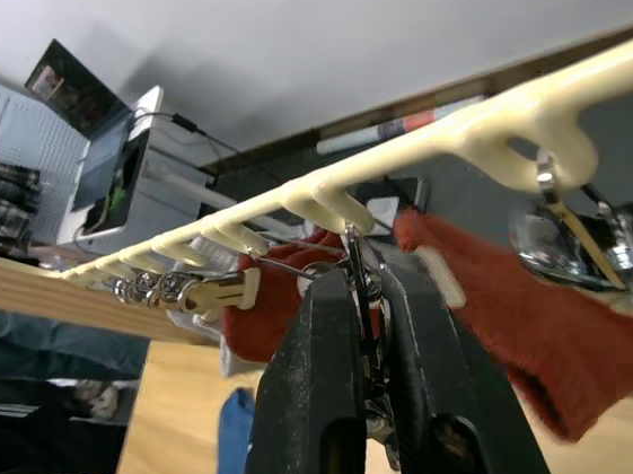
viewer distance to the spot at pixel <199, 459>: 51 cm
the spot at pixel <105, 316> z-depth: 54 cm
the spot at pixel <209, 386> depth estimate: 53 cm
the spot at pixel <31, 185> depth (from camera): 142 cm
camera range to the spot at pixel <518, 432>: 6 cm
the spot at pixel <138, 110> depth estimate: 111 cm
